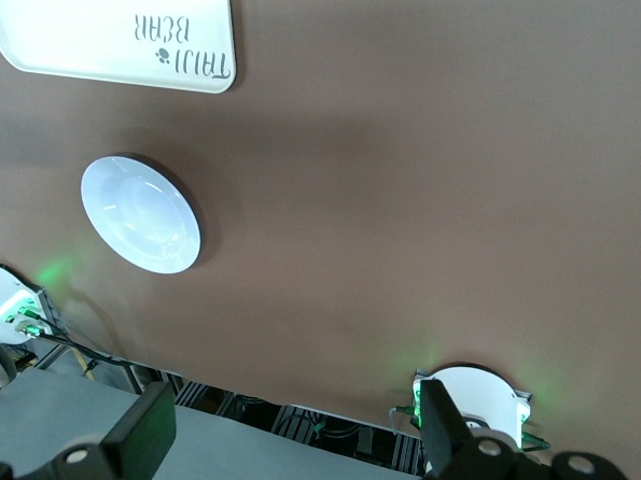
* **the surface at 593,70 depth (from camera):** 39.5 cm.
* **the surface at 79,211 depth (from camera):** 76.7 cm.
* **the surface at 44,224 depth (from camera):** 82.6 cm.
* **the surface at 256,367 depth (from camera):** 86.2 cm.
